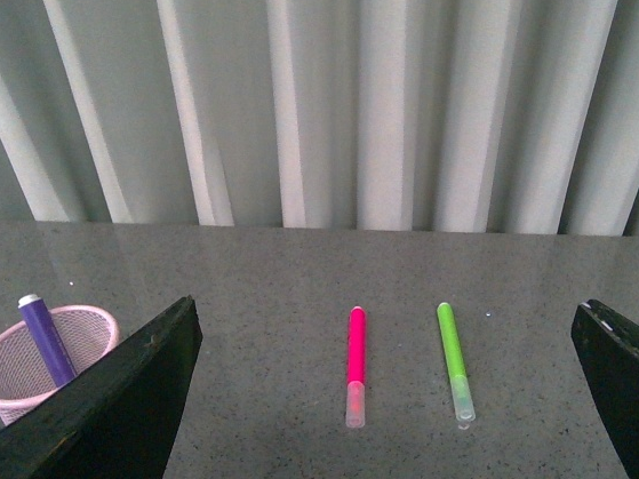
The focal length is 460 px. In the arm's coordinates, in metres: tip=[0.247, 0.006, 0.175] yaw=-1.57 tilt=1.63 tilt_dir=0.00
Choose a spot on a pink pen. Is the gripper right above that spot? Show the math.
Pink pen: at (357, 321)
Going straight down, the gripper lands: below the image
Offset right in the image ≈ 0.000 m
Offset up in the image ≈ 0.283 m
Image right, in the arm's axes = (cos(yaw), sin(yaw)) = (cos(-1.57), sin(-1.57)) = (0.001, -1.000)
Image up, in the arm's axes = (-sin(yaw), cos(yaw)) = (1.000, 0.001)
Move = offset right · image right + offset up · image up = 0.000 · (0.001, -1.000) + 0.283 · (1.000, 0.001) = (0.283, 0.000) m
New position = tip + move = (0.247, 0.006) + (0.283, 0.000) = (0.530, 0.006) m
Length of the move = √(0.283² + 0.000²) = 0.283 m
Lined up (within 0.02 m)? 0.283 ≥ 0.02, so no
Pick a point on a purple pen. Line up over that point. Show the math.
Purple pen: at (34, 312)
Going straight down, the gripper lands: below the image
Offset right in the image ≈ -0.243 m
Offset up in the image ≈ 0.187 m
Image right, in the arm's axes = (cos(yaw), sin(yaw)) = (cos(-1.57), sin(-1.57)) = (0.001, -1.000)
Image up, in the arm's axes = (-sin(yaw), cos(yaw)) = (1.000, 0.001)
Move = offset right · image right + offset up · image up = -0.243 · (0.001, -1.000) + 0.187 · (1.000, 0.001) = (0.187, 0.243) m
New position = tip + move = (0.247, 0.006) + (0.187, 0.243) = (0.434, 0.249) m
Length of the move = √(0.187² + 0.243²) = 0.307 m
Lined up already (within 0.02 m)? 0.307 ≥ 0.02, so no
